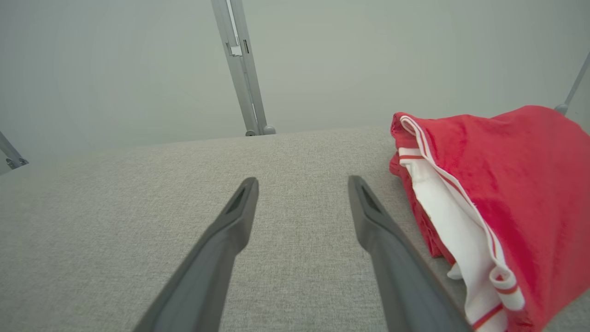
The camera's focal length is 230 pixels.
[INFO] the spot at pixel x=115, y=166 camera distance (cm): 39.3
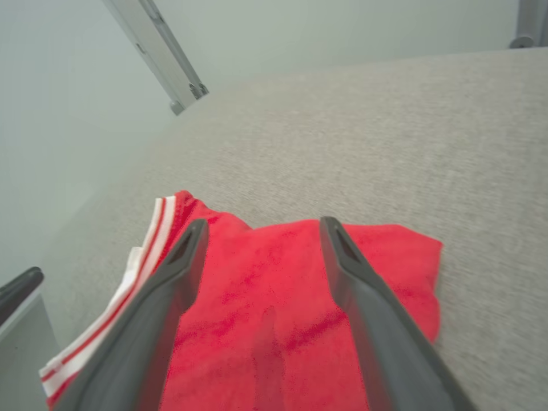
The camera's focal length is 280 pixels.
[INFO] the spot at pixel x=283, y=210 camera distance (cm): 23.3
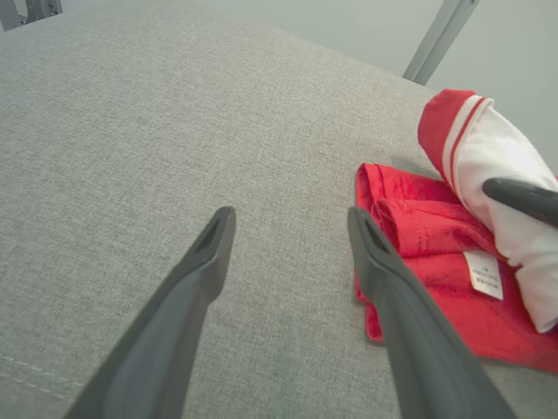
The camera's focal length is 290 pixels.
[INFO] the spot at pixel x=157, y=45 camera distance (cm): 27.5
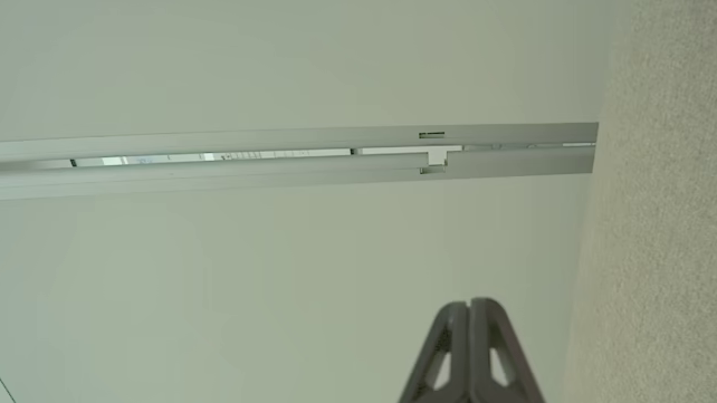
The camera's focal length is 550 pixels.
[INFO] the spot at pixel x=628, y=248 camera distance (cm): 32.2
